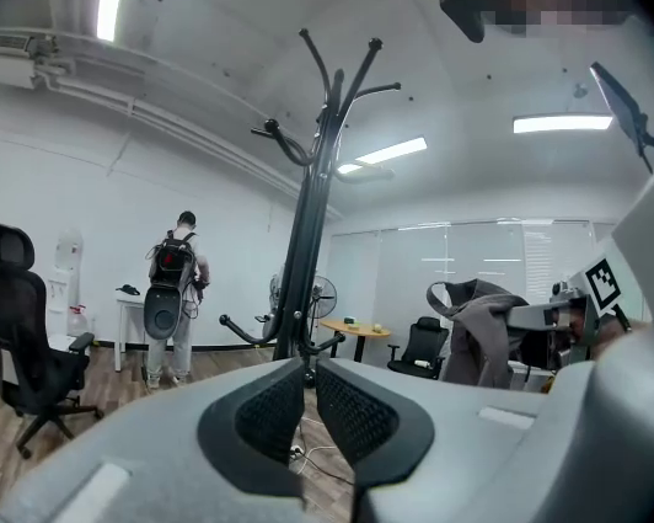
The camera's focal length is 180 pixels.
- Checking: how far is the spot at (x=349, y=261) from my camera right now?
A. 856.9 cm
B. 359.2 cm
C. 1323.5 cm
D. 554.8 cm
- B
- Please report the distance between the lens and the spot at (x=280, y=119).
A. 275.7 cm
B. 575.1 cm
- A
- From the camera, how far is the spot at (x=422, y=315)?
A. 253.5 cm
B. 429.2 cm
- A
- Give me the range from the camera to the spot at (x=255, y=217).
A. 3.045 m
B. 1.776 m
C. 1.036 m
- A
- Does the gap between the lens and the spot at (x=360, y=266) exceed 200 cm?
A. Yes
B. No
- A
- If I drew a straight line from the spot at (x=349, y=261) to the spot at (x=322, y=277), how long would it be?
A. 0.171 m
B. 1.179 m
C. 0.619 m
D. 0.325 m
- C
